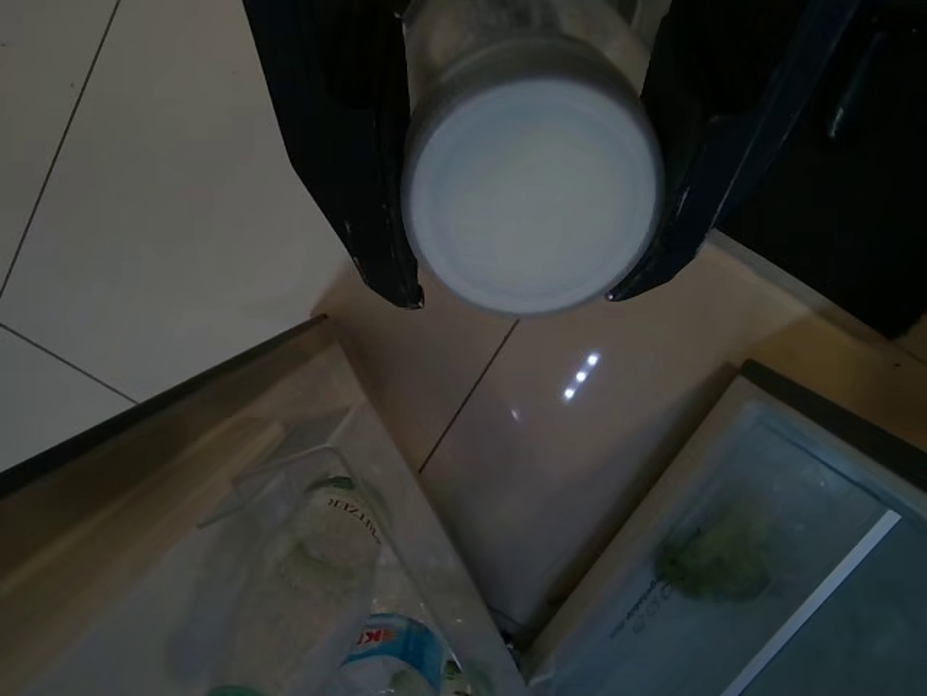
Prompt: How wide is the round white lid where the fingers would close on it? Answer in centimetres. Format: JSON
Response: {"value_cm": 3.3}

